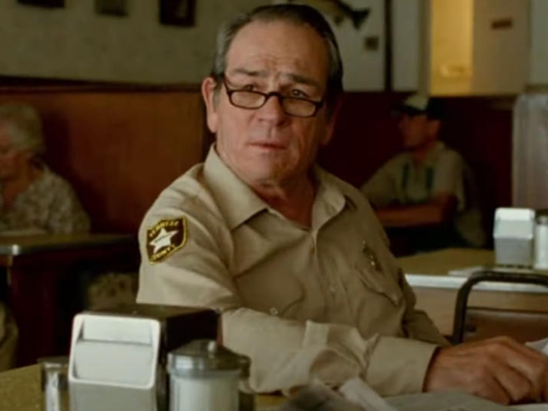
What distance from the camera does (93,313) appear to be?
3.80 ft

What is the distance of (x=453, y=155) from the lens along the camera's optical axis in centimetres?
662

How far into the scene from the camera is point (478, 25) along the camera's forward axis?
9251mm

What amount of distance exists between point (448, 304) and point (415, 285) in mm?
114

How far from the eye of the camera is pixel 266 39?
2.07 metres

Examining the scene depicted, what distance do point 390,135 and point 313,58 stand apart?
210 inches

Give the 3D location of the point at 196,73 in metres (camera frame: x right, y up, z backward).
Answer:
(-0.52, 0.89, -8.20)

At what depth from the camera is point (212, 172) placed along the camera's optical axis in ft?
6.94

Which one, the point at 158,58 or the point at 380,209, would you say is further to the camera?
the point at 158,58

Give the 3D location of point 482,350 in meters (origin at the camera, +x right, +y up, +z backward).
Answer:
(0.28, -0.20, -1.65)

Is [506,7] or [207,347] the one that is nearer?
[207,347]

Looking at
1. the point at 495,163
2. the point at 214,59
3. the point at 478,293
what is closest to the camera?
the point at 214,59

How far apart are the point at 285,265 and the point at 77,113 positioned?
412cm

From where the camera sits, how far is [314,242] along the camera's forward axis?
2118 millimetres

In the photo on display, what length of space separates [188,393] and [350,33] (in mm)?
7982

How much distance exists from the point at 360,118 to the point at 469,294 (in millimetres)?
3763

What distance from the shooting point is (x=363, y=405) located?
53.0 inches

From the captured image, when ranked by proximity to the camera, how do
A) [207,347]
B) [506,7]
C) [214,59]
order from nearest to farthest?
[207,347], [214,59], [506,7]

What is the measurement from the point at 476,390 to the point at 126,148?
14.4 ft

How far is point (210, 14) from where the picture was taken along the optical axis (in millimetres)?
8241

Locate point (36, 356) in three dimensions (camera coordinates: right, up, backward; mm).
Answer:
(-954, -606, -4922)

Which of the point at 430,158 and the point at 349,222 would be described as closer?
the point at 349,222

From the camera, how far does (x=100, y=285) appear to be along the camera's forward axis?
206 inches
